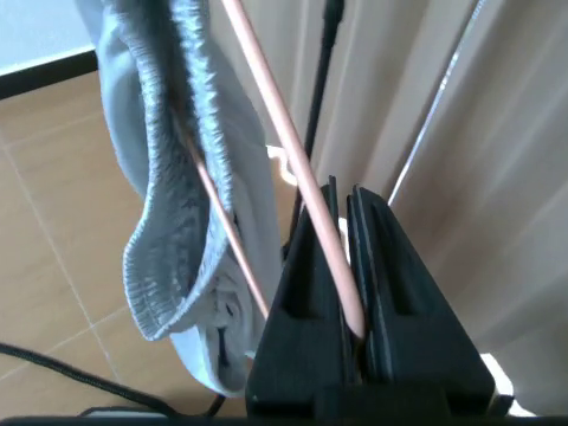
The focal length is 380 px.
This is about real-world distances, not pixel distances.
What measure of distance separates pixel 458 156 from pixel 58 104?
158.0 centimetres

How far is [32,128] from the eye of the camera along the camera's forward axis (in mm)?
1557

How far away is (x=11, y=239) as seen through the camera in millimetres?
1280

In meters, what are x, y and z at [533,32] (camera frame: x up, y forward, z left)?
(0.269, 0.537, -0.370)

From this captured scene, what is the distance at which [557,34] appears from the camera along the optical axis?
1.684 ft

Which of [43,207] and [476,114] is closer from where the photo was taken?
[476,114]

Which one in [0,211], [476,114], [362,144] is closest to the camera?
[476,114]

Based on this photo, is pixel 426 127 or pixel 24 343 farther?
pixel 24 343

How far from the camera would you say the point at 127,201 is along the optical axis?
137.4 centimetres

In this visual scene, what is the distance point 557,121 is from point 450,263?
1.520ft

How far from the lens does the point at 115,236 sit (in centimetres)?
129.8

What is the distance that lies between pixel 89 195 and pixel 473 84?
1.259 m

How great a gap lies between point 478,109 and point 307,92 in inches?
18.74

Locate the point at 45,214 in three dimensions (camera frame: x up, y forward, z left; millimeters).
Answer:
(-6, 1339, 790)

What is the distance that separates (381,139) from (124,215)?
906 mm

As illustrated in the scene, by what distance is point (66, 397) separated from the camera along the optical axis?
1.017 m

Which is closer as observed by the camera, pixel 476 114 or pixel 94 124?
pixel 476 114

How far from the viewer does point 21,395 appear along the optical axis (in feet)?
3.344

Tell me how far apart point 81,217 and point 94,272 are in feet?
0.737

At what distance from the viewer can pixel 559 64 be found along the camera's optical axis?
0.532 m

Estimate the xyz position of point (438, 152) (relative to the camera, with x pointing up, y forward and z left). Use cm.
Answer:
(12.9, 79.1, -32.9)

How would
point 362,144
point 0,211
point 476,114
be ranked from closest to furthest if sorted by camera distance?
point 476,114 → point 362,144 → point 0,211

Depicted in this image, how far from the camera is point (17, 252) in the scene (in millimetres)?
1253
